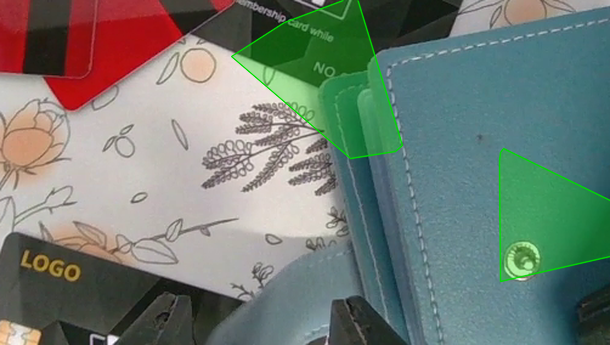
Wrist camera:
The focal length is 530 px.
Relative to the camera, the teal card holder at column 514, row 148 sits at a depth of 12.1 centimetres.
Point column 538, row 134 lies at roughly 12.2 centimetres from the camera.
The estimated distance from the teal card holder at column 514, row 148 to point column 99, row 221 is 10.1 centimetres.
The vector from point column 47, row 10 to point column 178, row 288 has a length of 7.9 centimetres.
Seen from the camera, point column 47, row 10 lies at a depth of 12.8 centimetres.
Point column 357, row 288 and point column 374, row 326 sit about 5.8 centimetres from each other.
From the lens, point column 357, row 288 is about 13.7 centimetres away.
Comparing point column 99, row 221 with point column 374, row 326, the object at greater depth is point column 99, row 221.
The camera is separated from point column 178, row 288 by 13.3 centimetres.
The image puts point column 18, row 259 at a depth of 12.8 centimetres.
